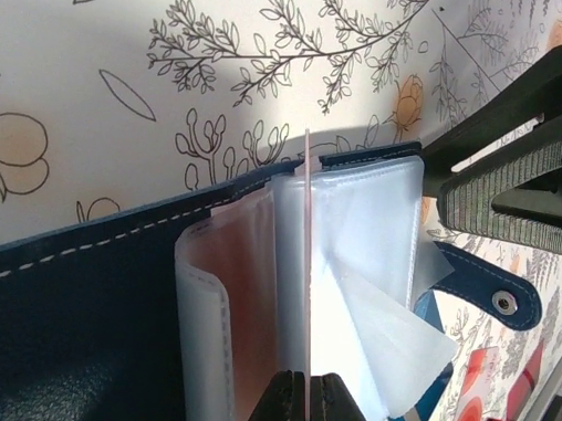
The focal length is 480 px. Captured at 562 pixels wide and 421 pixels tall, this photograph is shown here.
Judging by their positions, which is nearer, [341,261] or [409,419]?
[341,261]

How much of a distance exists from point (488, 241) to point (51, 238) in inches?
9.04

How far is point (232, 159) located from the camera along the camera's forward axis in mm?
114

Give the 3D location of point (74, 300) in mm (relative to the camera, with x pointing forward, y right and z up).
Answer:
(89, -38, -16)

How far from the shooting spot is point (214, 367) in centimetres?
9.6

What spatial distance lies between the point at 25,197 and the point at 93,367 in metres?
0.04

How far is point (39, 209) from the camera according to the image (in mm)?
84

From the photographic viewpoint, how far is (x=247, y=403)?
11.5cm

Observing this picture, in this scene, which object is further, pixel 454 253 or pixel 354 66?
pixel 454 253

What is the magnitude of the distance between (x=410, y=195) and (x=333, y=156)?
32 millimetres

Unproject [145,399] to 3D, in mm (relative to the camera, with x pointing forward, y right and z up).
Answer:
(102, -29, -41)

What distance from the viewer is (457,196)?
0.483 feet

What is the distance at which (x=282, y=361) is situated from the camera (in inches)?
4.82

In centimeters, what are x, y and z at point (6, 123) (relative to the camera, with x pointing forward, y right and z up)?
(7.8, -4.4, 1.4)

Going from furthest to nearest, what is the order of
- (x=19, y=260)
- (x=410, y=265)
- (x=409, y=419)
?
(x=409, y=419) → (x=410, y=265) → (x=19, y=260)

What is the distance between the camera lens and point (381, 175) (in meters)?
0.14

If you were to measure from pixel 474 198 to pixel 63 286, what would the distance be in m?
0.12

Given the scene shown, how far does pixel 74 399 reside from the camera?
0.09 meters

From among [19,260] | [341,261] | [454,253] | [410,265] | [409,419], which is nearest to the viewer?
[19,260]

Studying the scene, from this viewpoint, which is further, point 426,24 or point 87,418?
point 426,24

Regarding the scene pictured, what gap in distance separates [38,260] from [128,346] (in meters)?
0.03

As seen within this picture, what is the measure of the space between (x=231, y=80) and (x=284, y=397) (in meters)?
0.07

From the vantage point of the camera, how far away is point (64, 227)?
0.289ft
